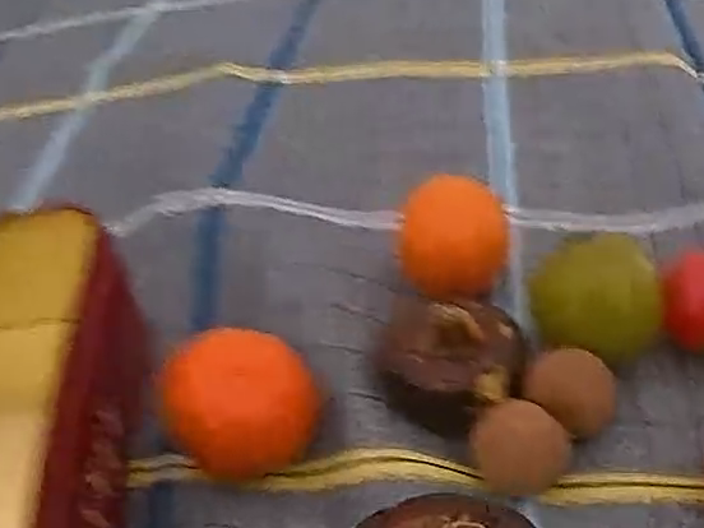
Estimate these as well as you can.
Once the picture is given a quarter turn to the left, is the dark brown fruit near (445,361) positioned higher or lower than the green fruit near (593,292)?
lower
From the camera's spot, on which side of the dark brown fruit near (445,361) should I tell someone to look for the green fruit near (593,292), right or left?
right
